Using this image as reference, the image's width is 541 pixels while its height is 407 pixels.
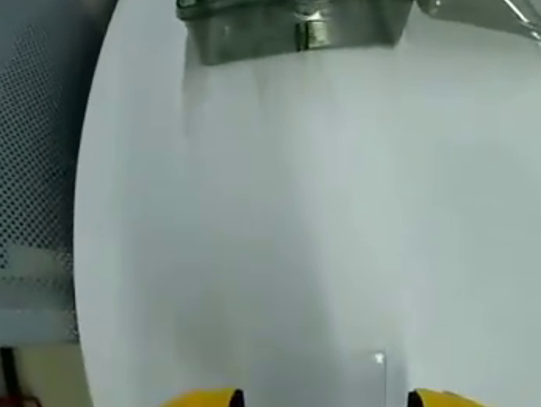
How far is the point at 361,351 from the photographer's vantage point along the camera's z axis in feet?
0.39

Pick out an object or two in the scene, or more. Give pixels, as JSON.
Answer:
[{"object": "loose clear strip", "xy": [379, 403]}]

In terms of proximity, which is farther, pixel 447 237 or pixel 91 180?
pixel 91 180

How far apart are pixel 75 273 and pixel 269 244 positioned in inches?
4.09

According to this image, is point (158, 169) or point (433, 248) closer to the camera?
point (433, 248)

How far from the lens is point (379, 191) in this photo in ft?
0.46

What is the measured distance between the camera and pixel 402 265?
0.13 meters

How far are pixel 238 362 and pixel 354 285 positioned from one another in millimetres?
58

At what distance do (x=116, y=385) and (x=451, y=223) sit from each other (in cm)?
17.4

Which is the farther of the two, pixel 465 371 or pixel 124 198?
pixel 124 198

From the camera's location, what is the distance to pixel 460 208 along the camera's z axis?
13.3cm

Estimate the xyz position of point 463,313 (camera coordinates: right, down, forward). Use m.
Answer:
(0.082, 0.046, 0.118)

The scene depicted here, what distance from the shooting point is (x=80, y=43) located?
0.21 m

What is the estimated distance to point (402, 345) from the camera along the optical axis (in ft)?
0.39

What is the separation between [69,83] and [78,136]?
0.180ft

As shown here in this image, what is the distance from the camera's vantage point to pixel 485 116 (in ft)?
0.48

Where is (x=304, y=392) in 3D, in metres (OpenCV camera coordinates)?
(0.012, 0.076, 0.118)

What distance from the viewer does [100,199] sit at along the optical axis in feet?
0.52
